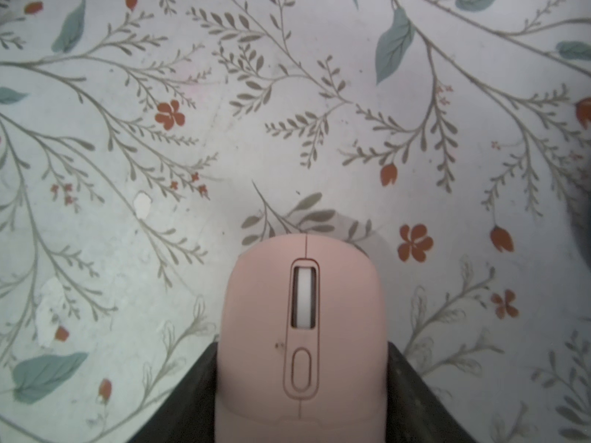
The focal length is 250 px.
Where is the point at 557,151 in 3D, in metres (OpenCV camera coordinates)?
(0.126, -0.031, 0.115)

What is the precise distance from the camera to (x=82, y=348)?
111mm

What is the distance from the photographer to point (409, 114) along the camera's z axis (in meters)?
0.119

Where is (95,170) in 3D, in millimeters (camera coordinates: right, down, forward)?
(-95, -23, 120)

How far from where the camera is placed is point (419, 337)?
4.24 inches

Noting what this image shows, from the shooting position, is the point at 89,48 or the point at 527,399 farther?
the point at 89,48

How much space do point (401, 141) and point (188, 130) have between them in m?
0.103

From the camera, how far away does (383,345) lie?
0.287 feet

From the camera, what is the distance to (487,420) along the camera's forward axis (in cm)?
10.3

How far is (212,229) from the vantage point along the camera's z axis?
115 millimetres

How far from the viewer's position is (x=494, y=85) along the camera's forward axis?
120 mm

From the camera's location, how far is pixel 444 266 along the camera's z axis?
0.364 ft

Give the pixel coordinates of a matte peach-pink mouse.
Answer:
[302, 299]

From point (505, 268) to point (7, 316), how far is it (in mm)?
223

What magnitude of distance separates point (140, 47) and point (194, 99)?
1.55 inches

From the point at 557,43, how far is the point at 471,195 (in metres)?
0.090
